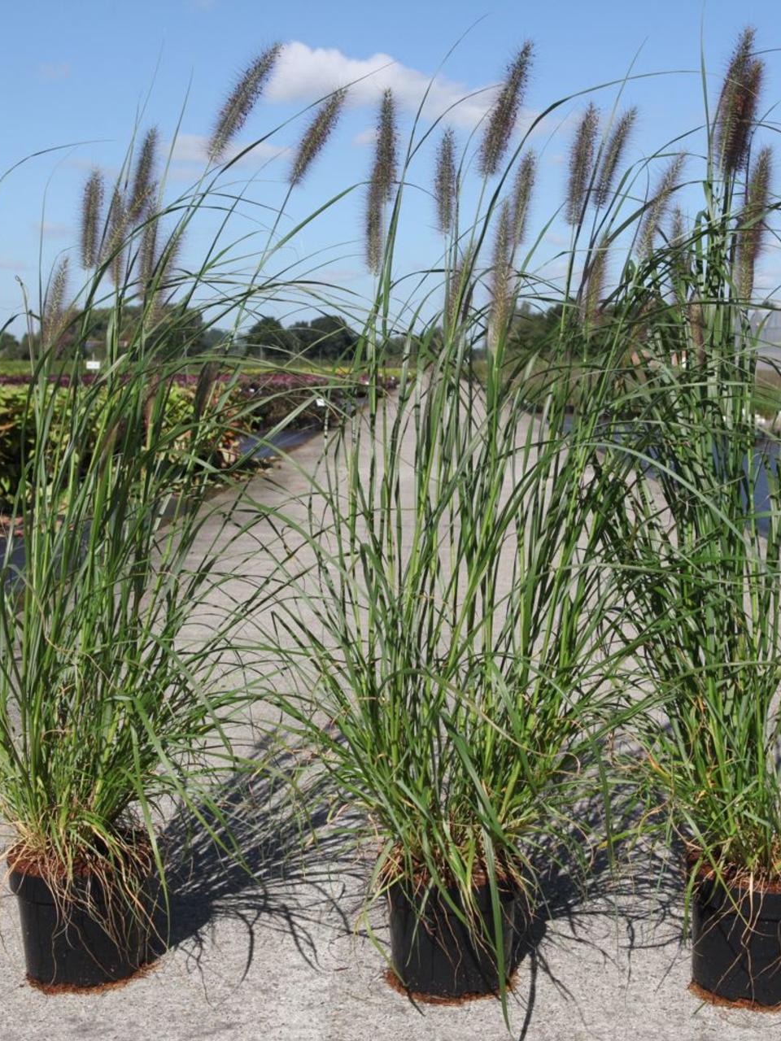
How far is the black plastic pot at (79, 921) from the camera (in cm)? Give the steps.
Endpoints: (21, 927), (166, 928)
Physical size ~ 26.2 cm
Size in pixels = sqrt((166 - 21)**2 + (928 - 927)**2) = 145 px
Focal length ~ 1210 px
Depth = focal length * physical size / size in pixels = 1210 * 26.2 / 145 = 218.6 cm
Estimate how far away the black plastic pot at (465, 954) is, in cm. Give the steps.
Endpoints: (389, 930), (527, 930)
Physical size ~ 24.1 cm
Size in pixels = 527 - 389 = 138 px
Depth = focal length * physical size / size in pixels = 1210 * 24.1 / 138 = 211.3 cm
